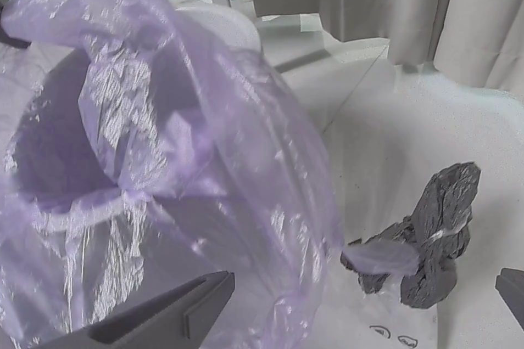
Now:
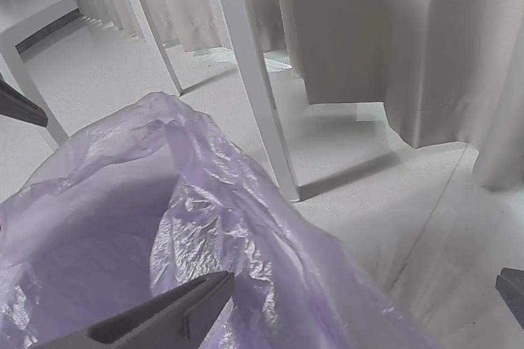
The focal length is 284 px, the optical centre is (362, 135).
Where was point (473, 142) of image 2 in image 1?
[390, 36]
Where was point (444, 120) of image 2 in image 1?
[365, 17]
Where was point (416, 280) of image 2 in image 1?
[341, 130]
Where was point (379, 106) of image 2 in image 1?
[316, 17]
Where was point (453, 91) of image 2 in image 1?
out of view
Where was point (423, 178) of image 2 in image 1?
[350, 65]
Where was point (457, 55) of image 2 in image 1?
out of view
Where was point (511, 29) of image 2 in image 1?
out of view
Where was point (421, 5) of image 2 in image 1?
out of view
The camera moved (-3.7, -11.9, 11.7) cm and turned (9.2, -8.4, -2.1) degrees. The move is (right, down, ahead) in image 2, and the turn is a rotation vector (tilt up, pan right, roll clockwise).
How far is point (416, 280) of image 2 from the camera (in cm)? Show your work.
Match in image 1: (341, 130)
Lens distortion: too large to triangulate
Estimated depth ≈ 33.2 cm
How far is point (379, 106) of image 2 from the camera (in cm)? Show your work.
Match in image 1: (316, 17)
Lens distortion: too large to triangulate
Estimated depth ≈ 60.1 cm
